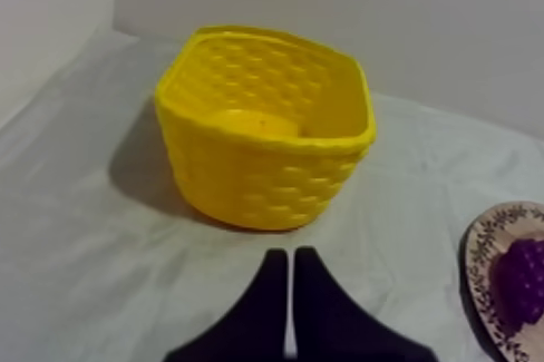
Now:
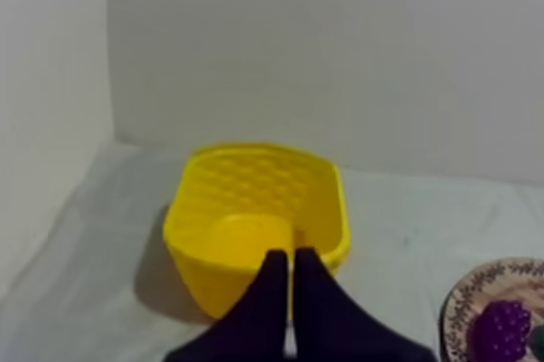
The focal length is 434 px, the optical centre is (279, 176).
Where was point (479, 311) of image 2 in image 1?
[502, 249]
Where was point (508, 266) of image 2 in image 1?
[531, 211]
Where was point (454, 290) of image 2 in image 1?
[475, 222]
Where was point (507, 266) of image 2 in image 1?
[530, 210]
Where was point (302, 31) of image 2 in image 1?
out of view
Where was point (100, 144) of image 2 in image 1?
[96, 29]
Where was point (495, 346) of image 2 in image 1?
[527, 285]
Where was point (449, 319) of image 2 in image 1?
[471, 251]
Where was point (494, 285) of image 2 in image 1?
[516, 226]
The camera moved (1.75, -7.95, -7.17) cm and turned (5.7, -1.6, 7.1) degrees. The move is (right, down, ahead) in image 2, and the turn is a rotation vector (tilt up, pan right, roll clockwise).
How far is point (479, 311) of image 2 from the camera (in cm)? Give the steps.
In image 1: (502, 249)
Lens distortion: too large to triangulate
Estimated depth ≈ 49.1 cm
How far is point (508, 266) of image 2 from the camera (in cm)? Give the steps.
In image 1: (531, 211)
Lens distortion: too large to triangulate
Estimated depth ≈ 56.0 cm
